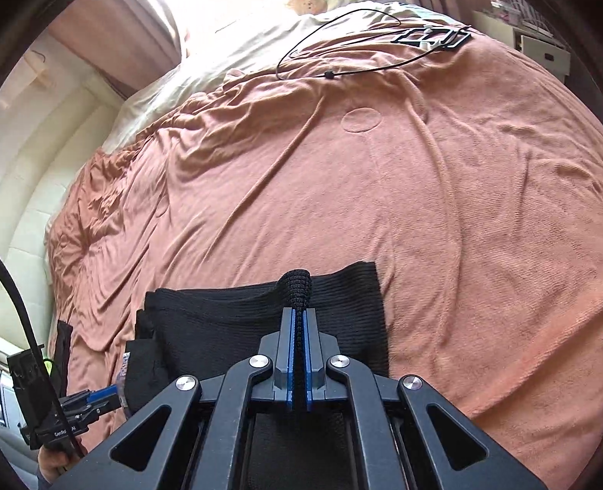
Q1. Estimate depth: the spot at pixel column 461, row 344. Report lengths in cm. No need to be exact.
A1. 12

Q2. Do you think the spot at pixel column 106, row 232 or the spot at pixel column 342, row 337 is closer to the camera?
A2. spot at pixel column 342, row 337

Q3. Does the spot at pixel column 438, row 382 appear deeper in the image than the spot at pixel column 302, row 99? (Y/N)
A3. N.

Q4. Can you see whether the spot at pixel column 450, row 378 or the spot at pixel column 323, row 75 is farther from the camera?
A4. spot at pixel column 323, row 75

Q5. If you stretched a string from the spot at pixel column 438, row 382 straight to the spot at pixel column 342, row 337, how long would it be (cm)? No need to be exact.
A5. 7

